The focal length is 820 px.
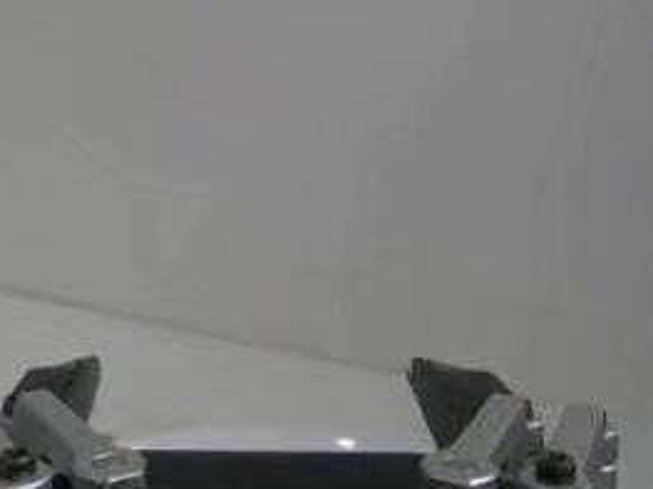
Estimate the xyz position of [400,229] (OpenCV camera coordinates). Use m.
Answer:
(0.045, -0.010, 0.522)

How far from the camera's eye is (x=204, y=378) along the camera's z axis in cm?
48.2

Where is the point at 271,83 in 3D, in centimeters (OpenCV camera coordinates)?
(-3.5, -10.0, 50.0)

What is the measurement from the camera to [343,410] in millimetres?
477

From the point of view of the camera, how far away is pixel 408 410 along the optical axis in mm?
495

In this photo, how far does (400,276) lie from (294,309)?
72 millimetres

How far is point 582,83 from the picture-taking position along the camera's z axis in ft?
1.620

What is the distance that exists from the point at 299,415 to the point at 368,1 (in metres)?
0.245

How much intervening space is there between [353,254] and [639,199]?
173 mm

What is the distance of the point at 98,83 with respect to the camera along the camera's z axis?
504 millimetres

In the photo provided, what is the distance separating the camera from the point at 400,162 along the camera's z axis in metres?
0.511

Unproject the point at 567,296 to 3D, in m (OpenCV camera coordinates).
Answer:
(0.147, 0.031, 0.530)

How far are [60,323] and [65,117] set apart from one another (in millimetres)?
134

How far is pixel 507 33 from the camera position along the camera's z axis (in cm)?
48.7

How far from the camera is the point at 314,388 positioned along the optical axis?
1.632 ft

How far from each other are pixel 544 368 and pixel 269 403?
18.6 cm

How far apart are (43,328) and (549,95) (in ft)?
1.117

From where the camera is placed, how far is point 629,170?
507 millimetres
